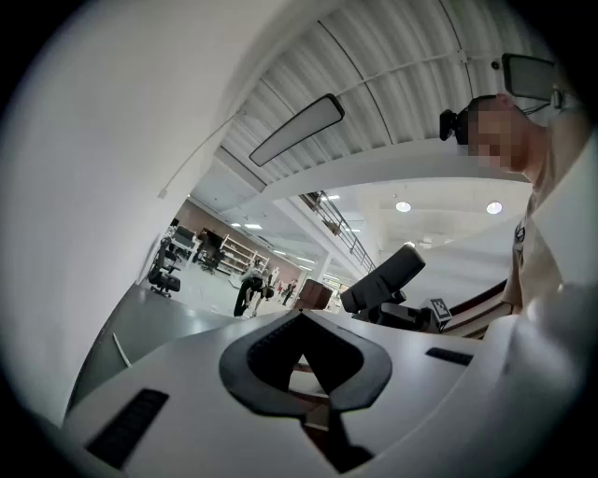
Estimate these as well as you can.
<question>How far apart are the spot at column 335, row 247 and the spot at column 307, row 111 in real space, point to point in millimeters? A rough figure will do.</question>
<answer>I get 3835 millimeters.</answer>
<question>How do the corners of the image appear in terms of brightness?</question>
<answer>Dark, nearly black</answer>
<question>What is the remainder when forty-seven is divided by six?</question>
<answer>The remainder is five.</answer>
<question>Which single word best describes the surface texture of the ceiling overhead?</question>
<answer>Corrugated</answer>
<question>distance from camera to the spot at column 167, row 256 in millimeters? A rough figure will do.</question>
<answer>Looks like 2321 millimeters.</answer>
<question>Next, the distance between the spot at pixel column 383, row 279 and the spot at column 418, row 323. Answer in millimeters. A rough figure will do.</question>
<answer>About 127 millimeters.</answer>
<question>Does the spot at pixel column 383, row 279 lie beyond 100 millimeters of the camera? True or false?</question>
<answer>True.</answer>
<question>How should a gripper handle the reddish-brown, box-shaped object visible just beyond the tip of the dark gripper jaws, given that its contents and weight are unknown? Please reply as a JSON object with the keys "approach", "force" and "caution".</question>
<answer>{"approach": "grasp it by two opposite sides", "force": "begin gently and increase only as needed", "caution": "lift slowly and keep it level"}</answer>
